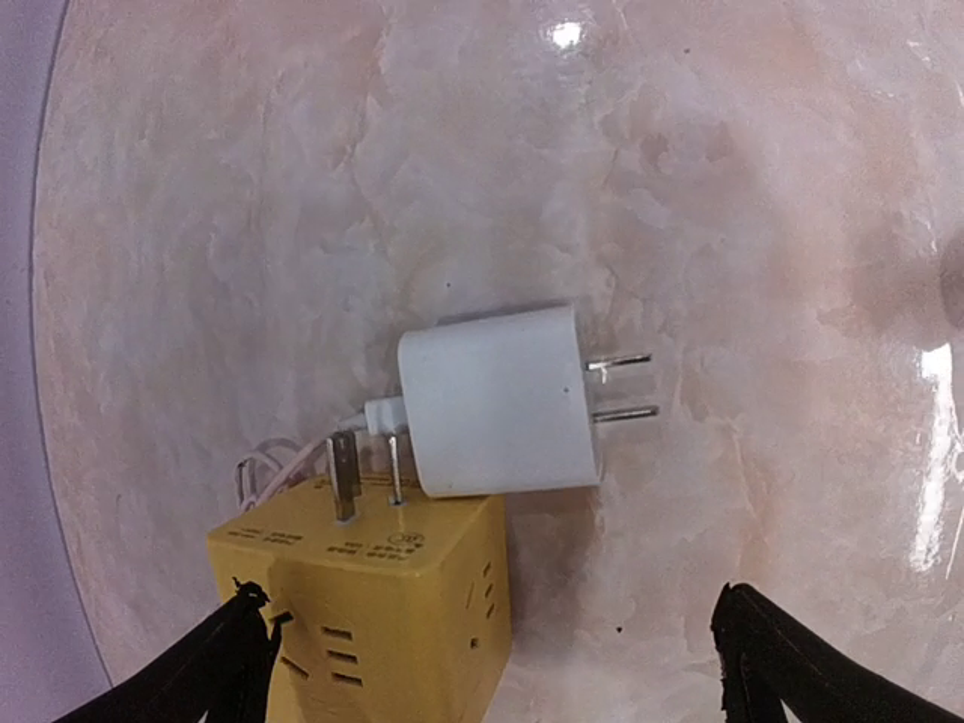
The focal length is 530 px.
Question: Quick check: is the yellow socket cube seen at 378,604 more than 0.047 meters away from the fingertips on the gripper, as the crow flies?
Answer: Nope

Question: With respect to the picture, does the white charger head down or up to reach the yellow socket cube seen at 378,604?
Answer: Down

